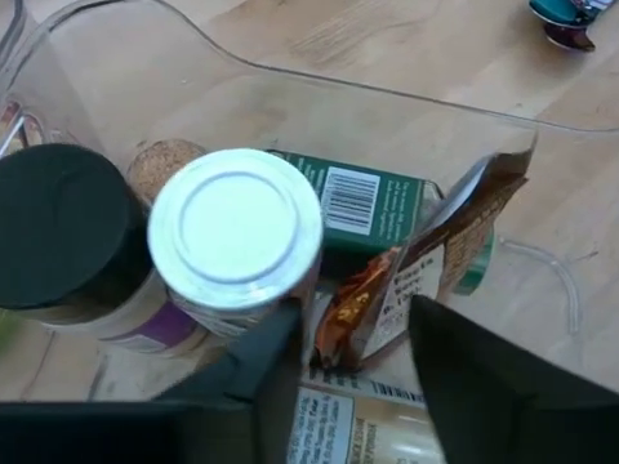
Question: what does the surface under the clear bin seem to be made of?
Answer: it looks like it's made of light wood.

Question: I'm curious how wide the white-lidded jar at (235, 230) is. I need it in metres. Round it. Answer in a sentence.
Answer: The true width of the white-lidded jar at (235, 230) is 0.05 m.

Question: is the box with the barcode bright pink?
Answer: no, it's dark green.

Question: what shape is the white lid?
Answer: the white lid is round.

